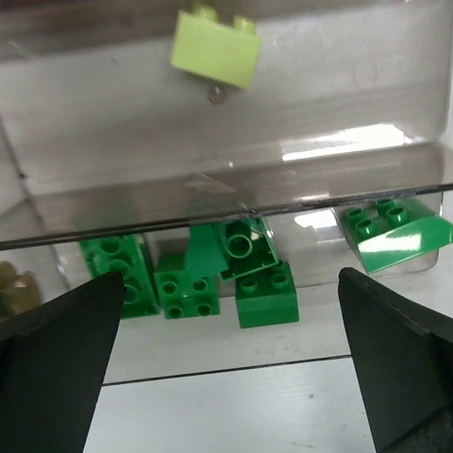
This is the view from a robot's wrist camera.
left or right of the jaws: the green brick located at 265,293 Easy: right.
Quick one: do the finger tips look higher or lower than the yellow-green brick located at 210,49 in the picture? In the picture, the finger tips appear lower than the yellow-green brick located at 210,49.
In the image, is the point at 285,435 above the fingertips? No.
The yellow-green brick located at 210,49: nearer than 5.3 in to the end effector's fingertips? yes
